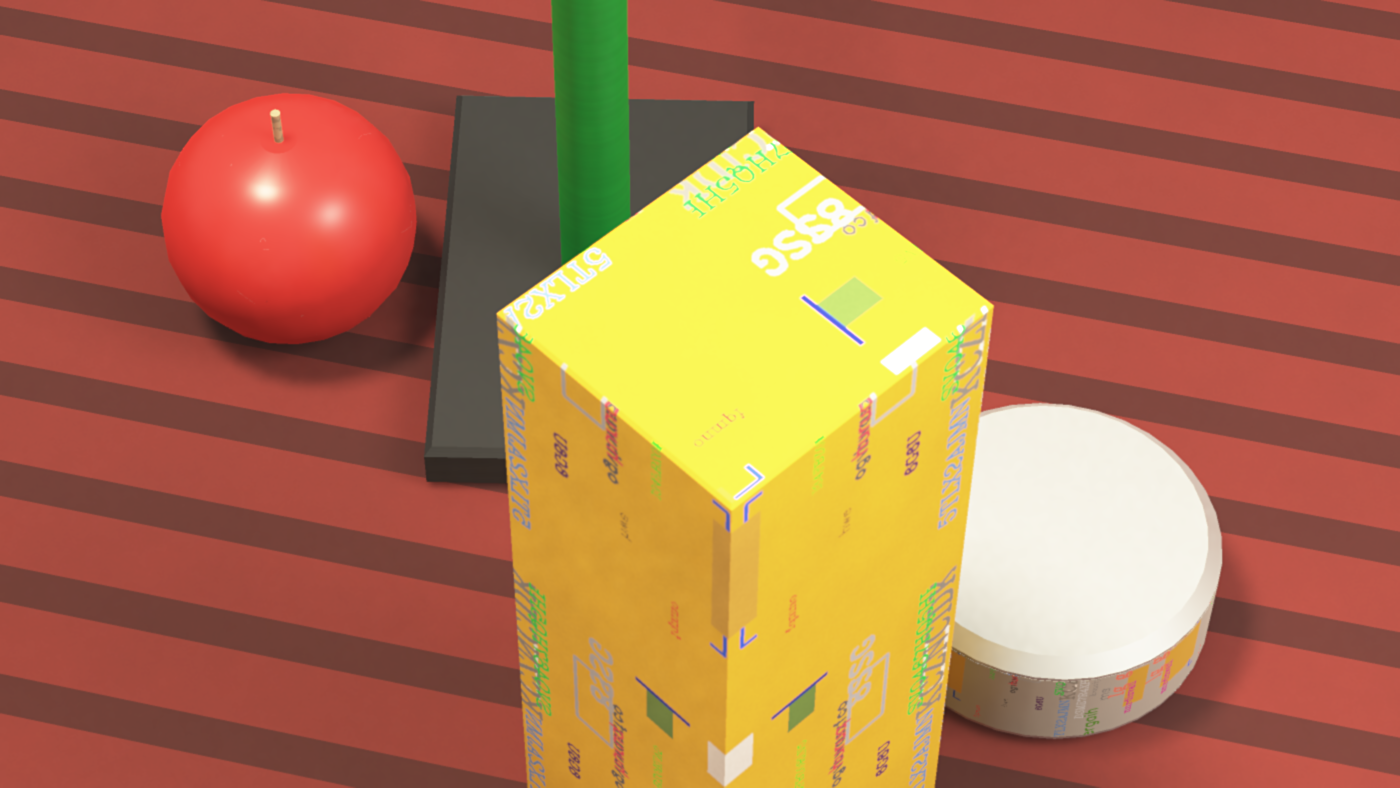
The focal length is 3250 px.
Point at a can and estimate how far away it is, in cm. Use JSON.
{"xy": [1078, 574], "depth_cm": 80.3}
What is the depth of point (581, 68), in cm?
81.5
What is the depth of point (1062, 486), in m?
0.819
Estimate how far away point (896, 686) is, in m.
0.733
